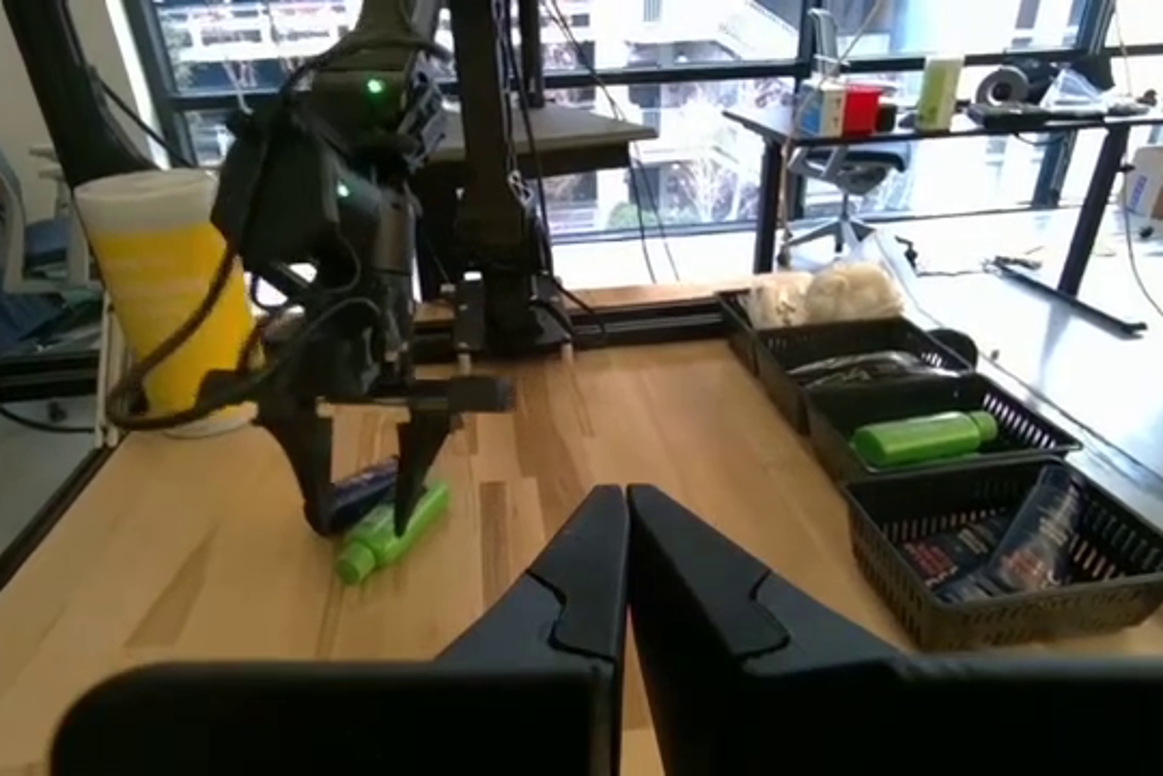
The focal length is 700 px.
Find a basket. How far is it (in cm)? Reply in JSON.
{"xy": [847, 408], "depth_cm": 54.6}
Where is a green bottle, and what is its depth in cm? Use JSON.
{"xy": [373, 546], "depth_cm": 45.2}
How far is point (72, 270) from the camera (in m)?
2.171
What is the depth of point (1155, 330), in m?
2.616
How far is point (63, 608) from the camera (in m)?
0.438
